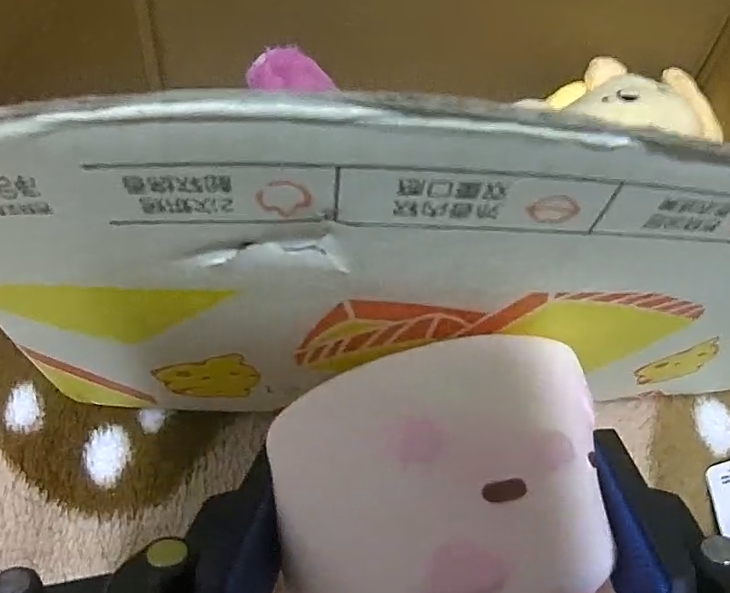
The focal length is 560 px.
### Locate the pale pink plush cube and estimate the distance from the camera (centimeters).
column 443, row 506, 9 centimetres

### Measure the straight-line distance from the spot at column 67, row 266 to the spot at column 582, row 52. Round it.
21 centimetres

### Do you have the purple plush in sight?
yep

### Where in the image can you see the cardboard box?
column 434, row 197

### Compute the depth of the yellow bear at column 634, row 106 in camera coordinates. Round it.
17 centimetres

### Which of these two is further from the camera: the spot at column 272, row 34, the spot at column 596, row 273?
the spot at column 272, row 34

